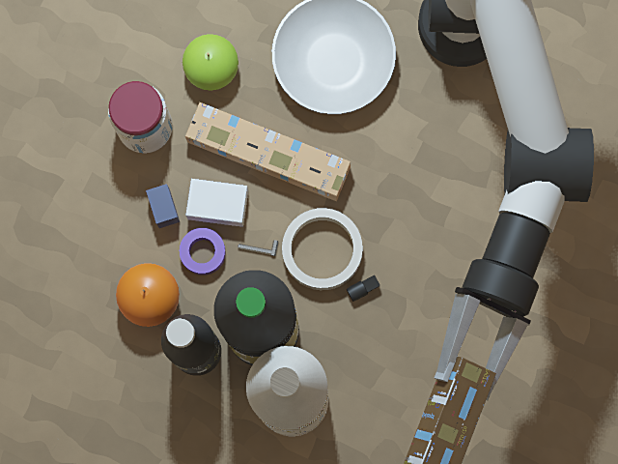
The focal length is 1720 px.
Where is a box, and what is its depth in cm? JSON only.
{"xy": [267, 152], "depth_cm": 209.3}
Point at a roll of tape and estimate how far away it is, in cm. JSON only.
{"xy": [316, 217], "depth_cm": 209.3}
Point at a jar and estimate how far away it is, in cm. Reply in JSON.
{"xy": [140, 117], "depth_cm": 203.0}
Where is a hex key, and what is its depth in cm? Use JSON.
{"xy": [261, 249], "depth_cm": 210.7}
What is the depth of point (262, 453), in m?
2.07
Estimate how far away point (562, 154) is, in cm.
185.5
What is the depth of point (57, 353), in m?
2.10
